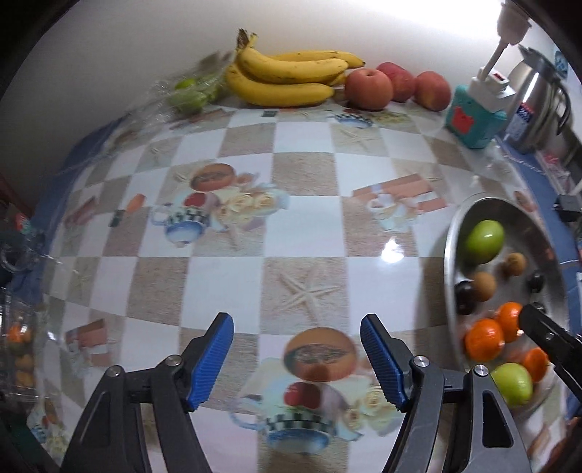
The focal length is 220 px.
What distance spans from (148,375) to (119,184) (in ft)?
0.960

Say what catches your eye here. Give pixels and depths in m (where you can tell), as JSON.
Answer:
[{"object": "teal box", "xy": [473, 121]}, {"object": "bowl", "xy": [449, 254], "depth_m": 0.139}]

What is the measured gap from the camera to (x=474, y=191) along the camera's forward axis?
0.201 metres

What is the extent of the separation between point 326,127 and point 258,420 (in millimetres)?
308

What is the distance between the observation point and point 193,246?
187mm

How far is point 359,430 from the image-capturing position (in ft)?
0.394

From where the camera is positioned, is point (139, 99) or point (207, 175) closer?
point (207, 175)

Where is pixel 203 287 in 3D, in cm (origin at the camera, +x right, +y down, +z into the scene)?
(-7.4, 2.6, 17.1)

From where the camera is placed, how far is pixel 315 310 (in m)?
0.161

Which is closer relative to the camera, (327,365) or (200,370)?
(200,370)

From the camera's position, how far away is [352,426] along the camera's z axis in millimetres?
122

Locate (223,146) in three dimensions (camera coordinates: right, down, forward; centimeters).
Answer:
(-8.7, -13.4, 23.9)

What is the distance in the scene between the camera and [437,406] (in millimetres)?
47

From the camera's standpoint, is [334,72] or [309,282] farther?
[334,72]

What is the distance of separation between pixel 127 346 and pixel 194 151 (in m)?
0.235

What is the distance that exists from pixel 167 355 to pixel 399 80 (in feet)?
1.531

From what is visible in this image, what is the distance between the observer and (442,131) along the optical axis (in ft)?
0.832

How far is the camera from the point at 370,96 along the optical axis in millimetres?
240
